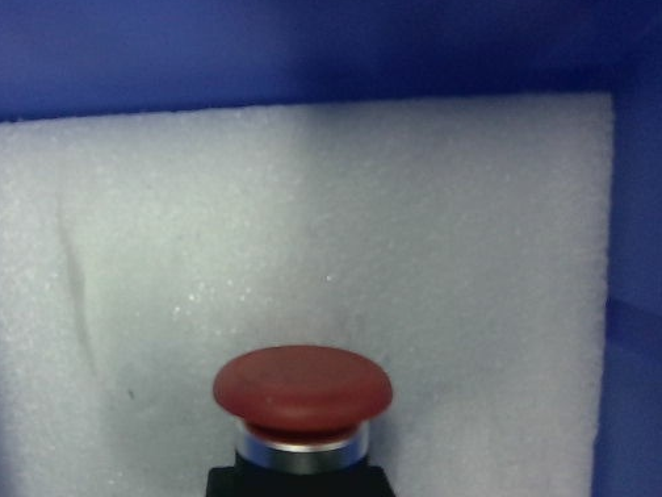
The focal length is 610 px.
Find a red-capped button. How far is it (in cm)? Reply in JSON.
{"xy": [294, 391], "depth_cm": 13.7}
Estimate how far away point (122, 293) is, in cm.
17.6
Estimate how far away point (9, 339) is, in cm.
17.8
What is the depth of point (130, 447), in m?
0.183
